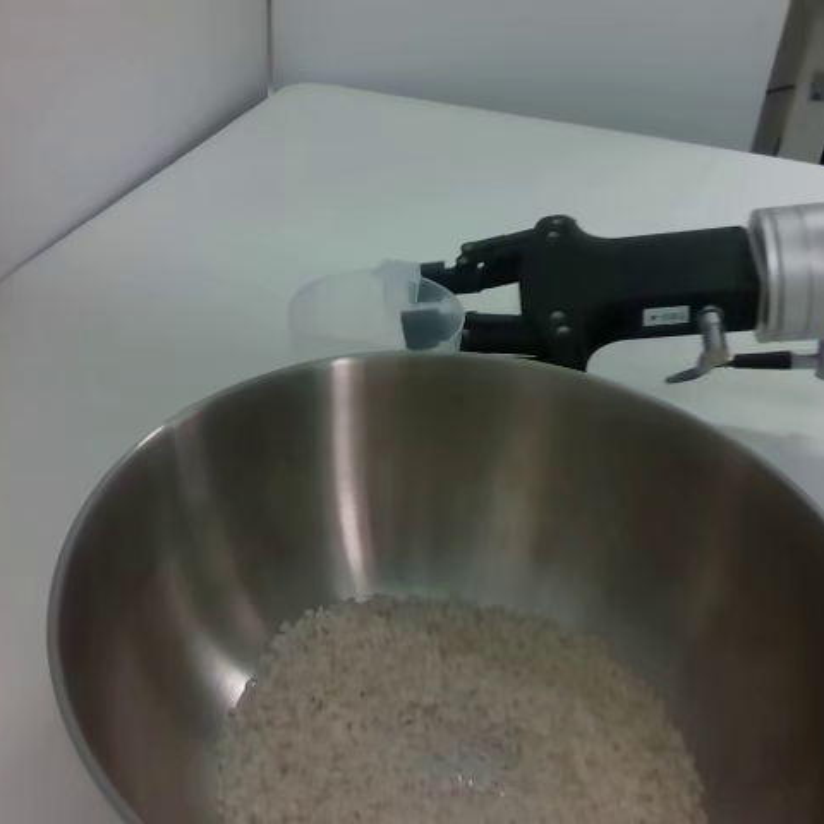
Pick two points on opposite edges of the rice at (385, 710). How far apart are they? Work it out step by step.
Actual span ~ 14.2 cm
Opposite edges: (234, 710), (663, 710)
Span in the image = 663 - 234 = 429 px
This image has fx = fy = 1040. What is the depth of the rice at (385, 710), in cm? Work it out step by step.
Distance from the camera = focal length * actual span / span in the image = 1040 * 14.2 / 429 = 34.4 cm
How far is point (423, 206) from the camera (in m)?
0.675
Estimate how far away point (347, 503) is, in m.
0.387
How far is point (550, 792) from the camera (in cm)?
32.9
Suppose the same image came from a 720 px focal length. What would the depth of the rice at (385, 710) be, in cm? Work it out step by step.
Distance from the camera = focal length * actual span / span in the image = 720 * 14.2 / 429 = 23.8 cm
